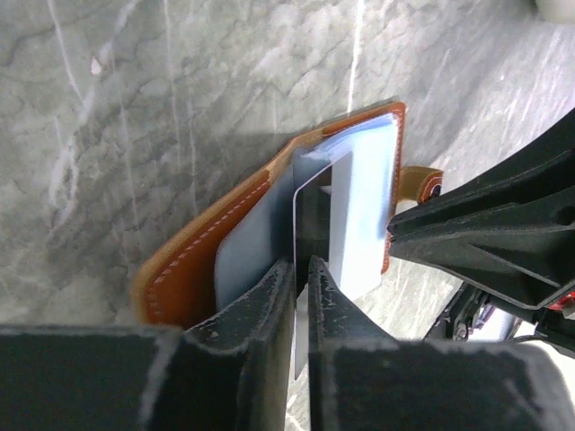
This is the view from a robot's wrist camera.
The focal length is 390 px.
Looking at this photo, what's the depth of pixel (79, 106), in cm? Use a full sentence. Looking through the camera, pixel (79, 106) is about 9.5 cm away.
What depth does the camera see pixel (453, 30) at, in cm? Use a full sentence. The range from the camera to pixel (453, 30) is 20.2 cm.
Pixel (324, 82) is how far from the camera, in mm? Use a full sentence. The camera sees pixel (324, 82) at a depth of 148 mm.
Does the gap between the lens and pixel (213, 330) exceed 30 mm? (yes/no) yes
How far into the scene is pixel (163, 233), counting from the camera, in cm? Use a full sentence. The distance from the camera to pixel (163, 233) is 12.3 cm.
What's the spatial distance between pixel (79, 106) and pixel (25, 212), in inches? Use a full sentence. Between pixel (79, 106) and pixel (25, 212), the distance is 1.1 in.
